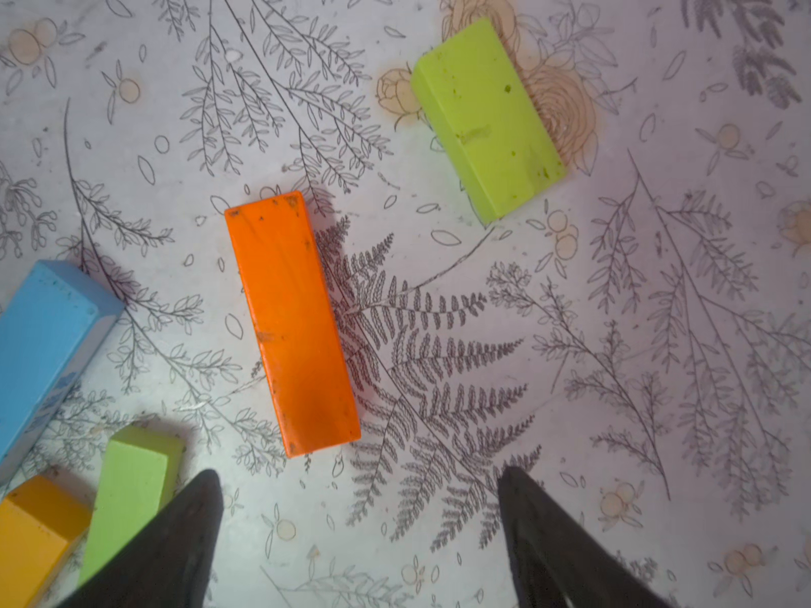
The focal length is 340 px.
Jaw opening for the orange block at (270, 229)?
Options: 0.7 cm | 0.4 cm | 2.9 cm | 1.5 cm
2.9 cm
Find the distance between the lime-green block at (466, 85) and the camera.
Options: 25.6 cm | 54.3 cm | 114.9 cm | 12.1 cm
12.1 cm
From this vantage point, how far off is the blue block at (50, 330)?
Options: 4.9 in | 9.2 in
4.9 in
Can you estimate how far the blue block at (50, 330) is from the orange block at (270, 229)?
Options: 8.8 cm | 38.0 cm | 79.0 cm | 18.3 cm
8.8 cm
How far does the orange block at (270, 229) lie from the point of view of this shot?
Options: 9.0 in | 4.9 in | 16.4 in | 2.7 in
4.9 in
